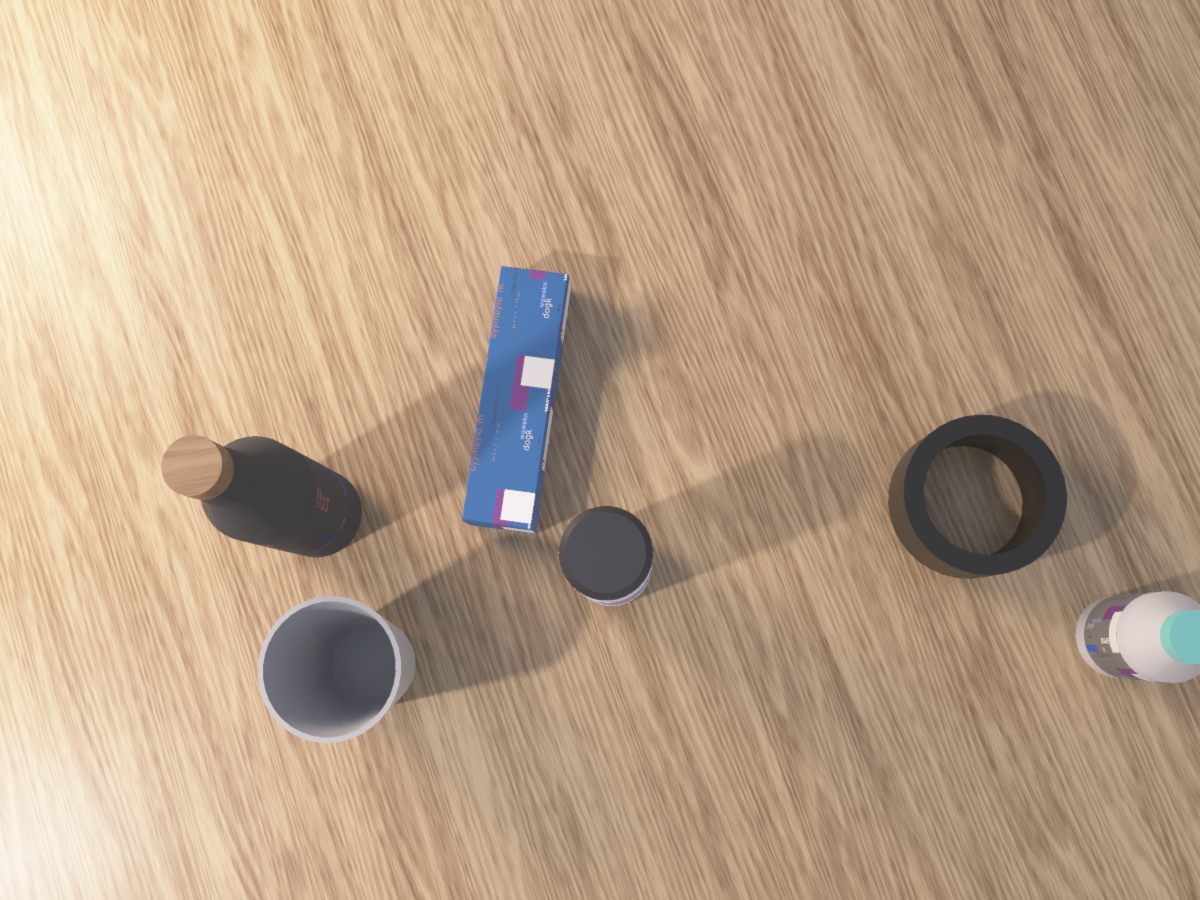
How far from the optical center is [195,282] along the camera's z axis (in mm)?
839

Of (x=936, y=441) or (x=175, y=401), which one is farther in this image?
(x=175, y=401)

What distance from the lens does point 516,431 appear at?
777 millimetres

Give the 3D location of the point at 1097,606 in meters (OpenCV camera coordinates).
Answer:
(0.318, 0.100, 0.765)

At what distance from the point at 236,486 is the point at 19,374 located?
321 mm

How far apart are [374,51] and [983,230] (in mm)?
449

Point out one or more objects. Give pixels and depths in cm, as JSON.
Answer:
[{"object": "bottle", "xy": [265, 493], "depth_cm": 64.1}, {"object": "cup", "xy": [333, 669], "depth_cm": 79.0}]

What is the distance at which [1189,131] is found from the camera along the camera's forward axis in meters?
0.831

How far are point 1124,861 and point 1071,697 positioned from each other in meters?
0.105

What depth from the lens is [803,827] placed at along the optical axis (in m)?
0.769

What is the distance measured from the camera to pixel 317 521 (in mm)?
712

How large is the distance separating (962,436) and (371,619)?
0.392 meters

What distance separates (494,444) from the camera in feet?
2.546

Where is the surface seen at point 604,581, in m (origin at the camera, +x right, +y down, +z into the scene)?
(0.002, 0.073, 0.664)

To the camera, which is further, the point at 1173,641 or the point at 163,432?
the point at 163,432

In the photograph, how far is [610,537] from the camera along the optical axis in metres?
0.667

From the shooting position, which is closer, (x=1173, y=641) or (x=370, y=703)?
(x=1173, y=641)

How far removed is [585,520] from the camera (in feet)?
2.196
